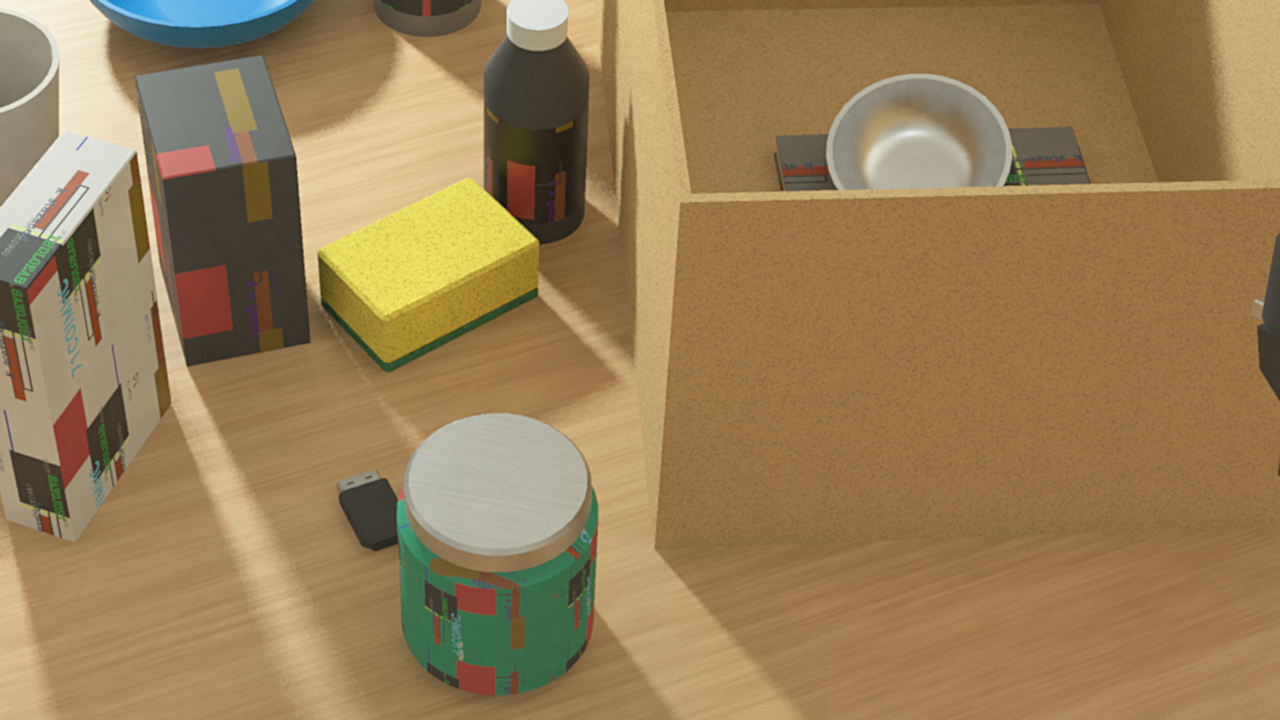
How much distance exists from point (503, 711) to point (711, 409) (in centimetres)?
16.1

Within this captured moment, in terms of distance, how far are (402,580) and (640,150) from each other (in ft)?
0.782

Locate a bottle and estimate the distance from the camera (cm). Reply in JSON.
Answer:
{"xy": [537, 121], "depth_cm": 124.1}

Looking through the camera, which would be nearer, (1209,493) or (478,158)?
(1209,493)

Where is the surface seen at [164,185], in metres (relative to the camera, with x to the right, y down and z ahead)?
(-0.218, -0.080, 1.144)

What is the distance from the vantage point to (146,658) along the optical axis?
1109 mm

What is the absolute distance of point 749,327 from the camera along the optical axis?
41.80 inches

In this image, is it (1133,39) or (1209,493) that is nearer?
(1209,493)

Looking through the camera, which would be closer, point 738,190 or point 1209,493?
point 1209,493

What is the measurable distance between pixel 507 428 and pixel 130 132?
15.00 inches

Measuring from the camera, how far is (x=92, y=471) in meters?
1.148

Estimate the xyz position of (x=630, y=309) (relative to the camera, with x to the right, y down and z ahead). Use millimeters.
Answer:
(-5, -25, 1257)

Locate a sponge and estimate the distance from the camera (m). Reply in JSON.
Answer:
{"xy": [428, 274], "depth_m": 1.228}

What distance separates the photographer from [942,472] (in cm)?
114.1

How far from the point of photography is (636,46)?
3.870ft

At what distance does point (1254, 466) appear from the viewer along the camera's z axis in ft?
3.795

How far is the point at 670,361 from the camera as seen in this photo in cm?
107.3

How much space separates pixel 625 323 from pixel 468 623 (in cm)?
25.2

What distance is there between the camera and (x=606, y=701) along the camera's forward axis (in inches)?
43.44
